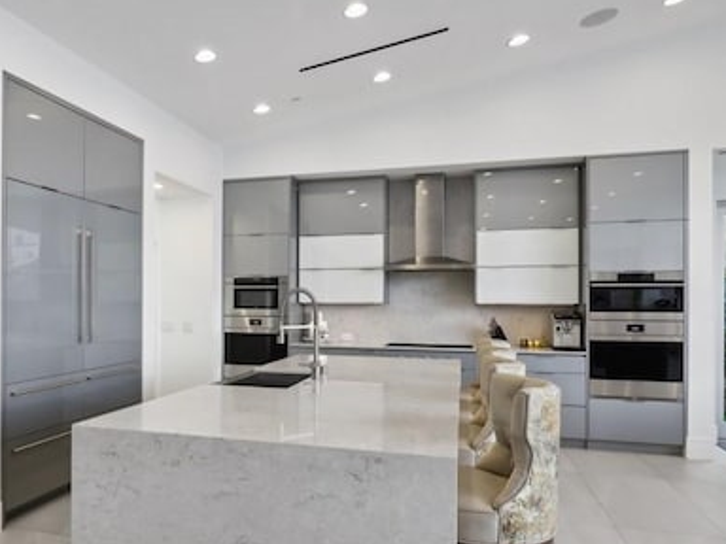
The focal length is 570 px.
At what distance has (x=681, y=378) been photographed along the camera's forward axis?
16.8ft

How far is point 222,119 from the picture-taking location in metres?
5.00

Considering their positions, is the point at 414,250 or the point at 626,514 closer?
the point at 626,514

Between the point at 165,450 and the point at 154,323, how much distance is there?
9.54 ft

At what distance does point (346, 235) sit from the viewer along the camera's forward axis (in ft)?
19.0

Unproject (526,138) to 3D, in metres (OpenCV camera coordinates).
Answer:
(1.37, -1.15, 5.33)

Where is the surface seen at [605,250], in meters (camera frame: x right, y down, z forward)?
(1.98, -0.17, 5.19)

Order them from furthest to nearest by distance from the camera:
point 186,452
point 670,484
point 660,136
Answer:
point 660,136, point 670,484, point 186,452

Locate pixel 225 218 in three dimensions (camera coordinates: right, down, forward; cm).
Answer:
(-143, -55, 572)

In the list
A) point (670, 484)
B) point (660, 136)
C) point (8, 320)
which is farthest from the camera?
point (660, 136)

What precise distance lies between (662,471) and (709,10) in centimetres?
349

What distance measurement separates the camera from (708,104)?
16.9ft

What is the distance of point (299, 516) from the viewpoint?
1.56 meters

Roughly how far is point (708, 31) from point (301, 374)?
4.48m

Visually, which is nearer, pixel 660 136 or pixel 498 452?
pixel 498 452

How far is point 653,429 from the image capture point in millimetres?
5106

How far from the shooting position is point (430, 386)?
2684 mm

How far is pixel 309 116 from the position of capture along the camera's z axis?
546 cm

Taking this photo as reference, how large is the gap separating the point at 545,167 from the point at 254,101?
2.70 meters

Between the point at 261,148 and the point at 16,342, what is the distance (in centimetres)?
341

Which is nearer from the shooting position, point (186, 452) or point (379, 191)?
point (186, 452)

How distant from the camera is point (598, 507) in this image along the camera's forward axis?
3675mm

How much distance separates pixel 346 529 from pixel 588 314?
4.14 m
